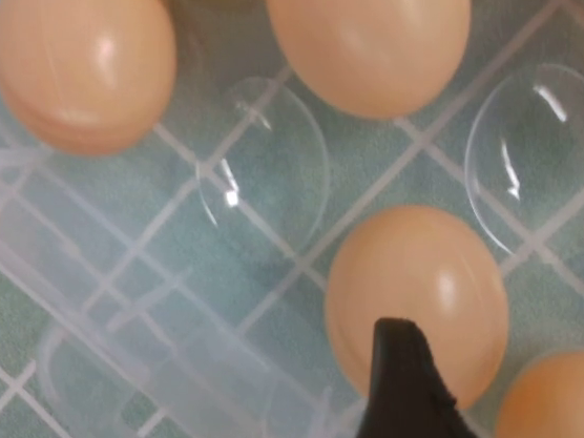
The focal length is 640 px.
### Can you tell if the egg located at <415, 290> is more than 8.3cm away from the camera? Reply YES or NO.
YES

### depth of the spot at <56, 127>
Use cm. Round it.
15

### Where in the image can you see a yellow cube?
not in frame

